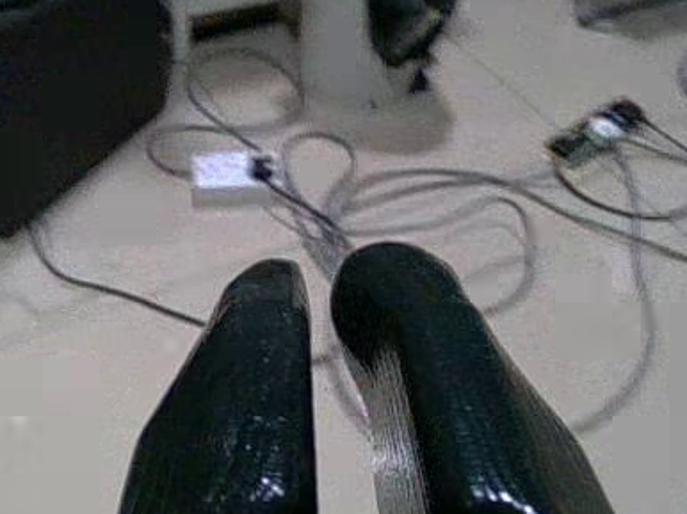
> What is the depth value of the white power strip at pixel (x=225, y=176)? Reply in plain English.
The white power strip at pixel (x=225, y=176) sits about 44.0 inches away.
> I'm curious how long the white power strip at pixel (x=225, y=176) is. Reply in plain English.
Estimated 5.1 inches.
